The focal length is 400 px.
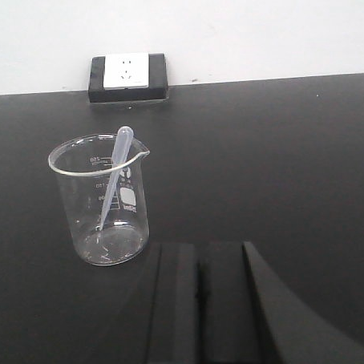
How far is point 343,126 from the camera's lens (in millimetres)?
591

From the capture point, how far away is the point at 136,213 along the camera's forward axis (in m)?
0.353

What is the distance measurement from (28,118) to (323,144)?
1.671ft

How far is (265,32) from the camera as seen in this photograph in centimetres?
79.1

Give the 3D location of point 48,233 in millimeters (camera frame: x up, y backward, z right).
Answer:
(-52, -409, -134)

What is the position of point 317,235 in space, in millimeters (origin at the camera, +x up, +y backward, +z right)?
(-51, -370, 127)

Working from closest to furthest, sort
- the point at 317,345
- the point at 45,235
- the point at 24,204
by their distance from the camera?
the point at 317,345, the point at 45,235, the point at 24,204

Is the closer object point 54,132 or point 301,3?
point 54,132

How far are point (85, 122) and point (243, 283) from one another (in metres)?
0.631

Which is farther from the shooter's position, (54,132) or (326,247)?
(54,132)

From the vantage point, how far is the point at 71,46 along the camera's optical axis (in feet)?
2.657

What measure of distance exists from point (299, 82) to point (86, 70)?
44.3cm

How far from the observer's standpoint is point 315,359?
6.8cm

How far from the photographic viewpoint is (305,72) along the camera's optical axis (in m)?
0.834

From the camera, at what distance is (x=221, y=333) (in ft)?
0.255

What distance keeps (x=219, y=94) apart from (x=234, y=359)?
737 millimetres

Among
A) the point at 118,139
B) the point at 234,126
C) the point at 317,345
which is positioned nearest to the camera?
the point at 317,345

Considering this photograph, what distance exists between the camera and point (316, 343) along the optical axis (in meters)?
0.072

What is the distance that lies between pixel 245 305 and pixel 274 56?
807mm

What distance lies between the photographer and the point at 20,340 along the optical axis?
29.7cm

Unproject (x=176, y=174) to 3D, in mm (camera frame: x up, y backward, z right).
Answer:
(10, -498, -8)

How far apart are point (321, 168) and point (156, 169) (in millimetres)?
206

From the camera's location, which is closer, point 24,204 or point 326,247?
point 326,247
